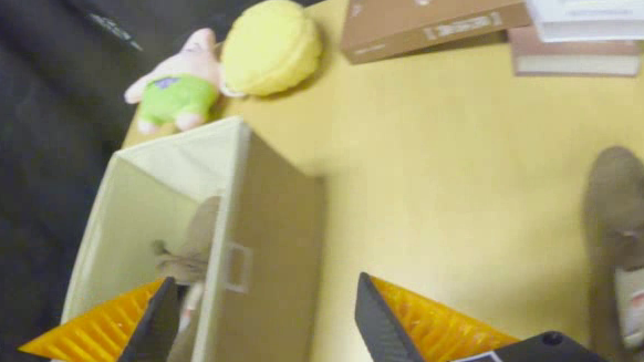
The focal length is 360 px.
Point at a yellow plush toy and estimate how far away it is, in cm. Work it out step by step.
Position in the image: (273, 39)
Edges: (222, 47), (321, 47)
Size in the image = 321 - 222 = 99 px
True size ~ 14.7 cm
Distance from the camera = focal length * true size / size in the image = 360 * 14.7 / 99 = 53.5 cm
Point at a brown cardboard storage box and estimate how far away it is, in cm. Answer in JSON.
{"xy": [450, 0], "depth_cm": 39.0}
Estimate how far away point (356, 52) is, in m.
0.49
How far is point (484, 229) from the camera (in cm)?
29.7
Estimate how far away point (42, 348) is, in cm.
7.7
